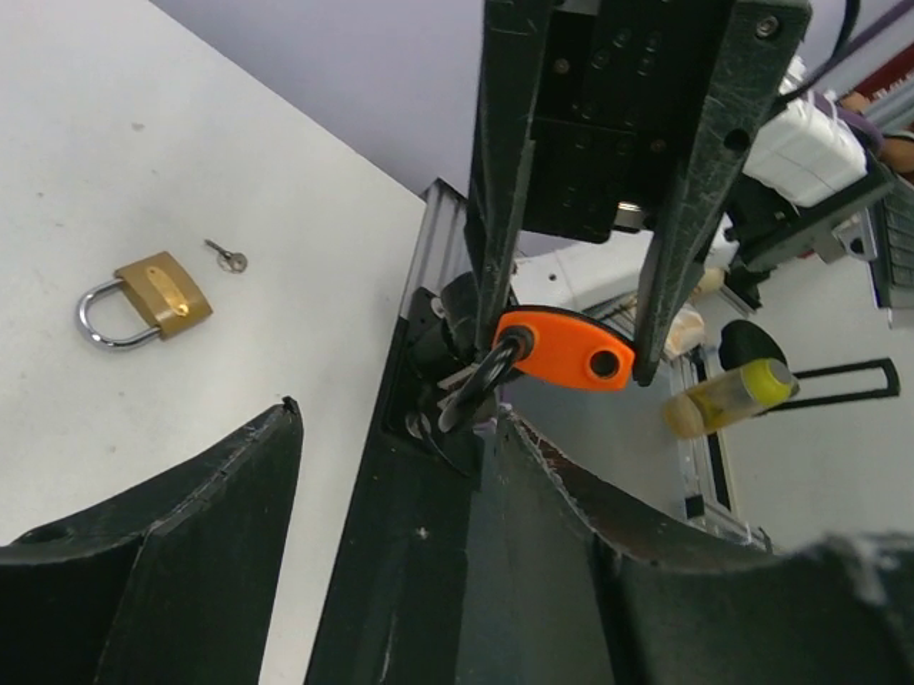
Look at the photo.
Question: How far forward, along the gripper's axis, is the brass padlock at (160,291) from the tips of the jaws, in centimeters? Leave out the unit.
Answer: 27.0

